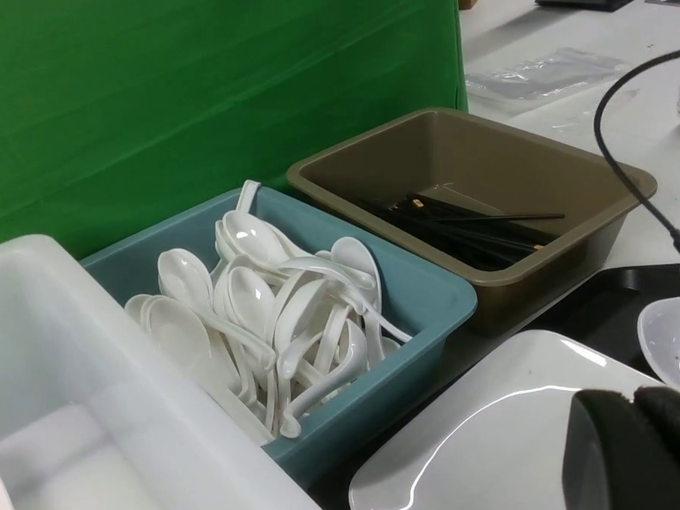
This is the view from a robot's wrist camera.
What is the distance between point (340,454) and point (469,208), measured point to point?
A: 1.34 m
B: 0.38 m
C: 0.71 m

B

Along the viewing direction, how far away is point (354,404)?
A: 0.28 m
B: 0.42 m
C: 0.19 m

B

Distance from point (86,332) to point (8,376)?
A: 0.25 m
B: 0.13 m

B

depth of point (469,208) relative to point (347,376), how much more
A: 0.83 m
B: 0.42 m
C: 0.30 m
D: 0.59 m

C

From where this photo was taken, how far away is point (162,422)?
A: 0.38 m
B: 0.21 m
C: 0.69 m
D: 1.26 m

A

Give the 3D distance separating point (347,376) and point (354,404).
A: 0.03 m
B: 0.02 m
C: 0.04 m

C

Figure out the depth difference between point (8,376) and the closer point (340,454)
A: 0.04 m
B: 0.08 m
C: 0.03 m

B

